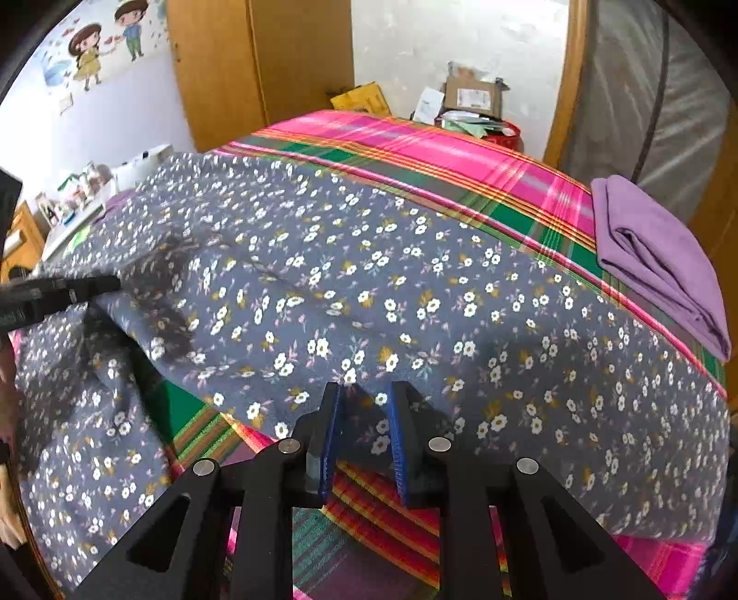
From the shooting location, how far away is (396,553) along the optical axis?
0.09 meters

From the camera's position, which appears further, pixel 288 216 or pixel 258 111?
pixel 258 111

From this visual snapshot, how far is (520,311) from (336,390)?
119 millimetres

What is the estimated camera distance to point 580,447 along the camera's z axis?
0.10 m

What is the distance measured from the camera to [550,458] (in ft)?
0.34

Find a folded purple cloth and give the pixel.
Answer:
[655, 258]

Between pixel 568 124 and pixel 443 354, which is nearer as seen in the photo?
pixel 443 354

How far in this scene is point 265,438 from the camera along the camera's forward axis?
121 millimetres

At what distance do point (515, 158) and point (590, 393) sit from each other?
13.01 inches

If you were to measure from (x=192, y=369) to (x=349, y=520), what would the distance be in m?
0.11

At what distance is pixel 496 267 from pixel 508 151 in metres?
0.27

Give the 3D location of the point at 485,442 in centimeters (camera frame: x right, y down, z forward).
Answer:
(5.3, 5.7, 11.2)

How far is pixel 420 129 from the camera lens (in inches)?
14.29

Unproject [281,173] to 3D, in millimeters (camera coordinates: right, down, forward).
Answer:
(-89, -147, 256)

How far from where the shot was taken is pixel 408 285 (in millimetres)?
167

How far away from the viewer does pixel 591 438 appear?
0.345 feet

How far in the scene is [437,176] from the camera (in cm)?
26.6

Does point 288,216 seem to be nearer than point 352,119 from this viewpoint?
Yes
